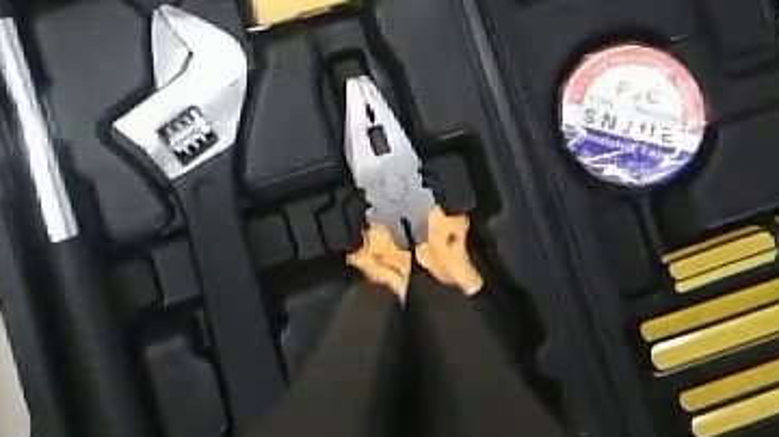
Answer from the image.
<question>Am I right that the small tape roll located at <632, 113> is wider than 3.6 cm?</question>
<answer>Yes</answer>
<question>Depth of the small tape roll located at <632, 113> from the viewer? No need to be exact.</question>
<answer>Roughly 37 cm</answer>
